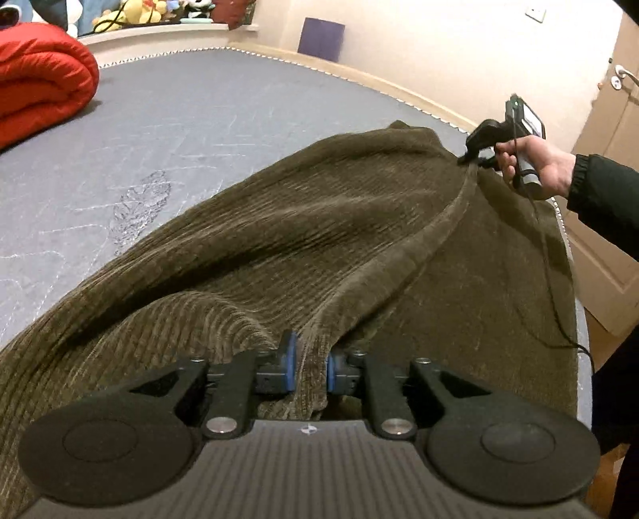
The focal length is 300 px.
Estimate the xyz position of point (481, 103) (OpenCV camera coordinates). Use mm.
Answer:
(729, -709, 983)

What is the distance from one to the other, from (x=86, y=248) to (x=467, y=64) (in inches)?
55.15

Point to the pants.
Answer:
(319, 239)

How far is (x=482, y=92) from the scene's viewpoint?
0.954 meters

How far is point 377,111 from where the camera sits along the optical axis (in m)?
0.664

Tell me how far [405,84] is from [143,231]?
4.337 ft

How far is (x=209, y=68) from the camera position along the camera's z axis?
71.9 centimetres

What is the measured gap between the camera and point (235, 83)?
24.49 inches

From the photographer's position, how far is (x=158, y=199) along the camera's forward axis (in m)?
0.269

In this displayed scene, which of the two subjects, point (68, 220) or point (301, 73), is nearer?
point (68, 220)

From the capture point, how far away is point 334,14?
104.3cm

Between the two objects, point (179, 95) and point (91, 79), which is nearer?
point (91, 79)

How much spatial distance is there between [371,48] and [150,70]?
971mm

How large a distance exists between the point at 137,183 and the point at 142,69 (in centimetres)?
73.4

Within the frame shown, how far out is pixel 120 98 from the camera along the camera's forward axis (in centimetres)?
47.3

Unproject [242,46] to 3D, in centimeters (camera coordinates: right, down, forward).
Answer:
(-31.4, -99.6, 103.8)

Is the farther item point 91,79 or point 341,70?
point 341,70

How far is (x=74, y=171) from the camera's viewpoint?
10.89 inches
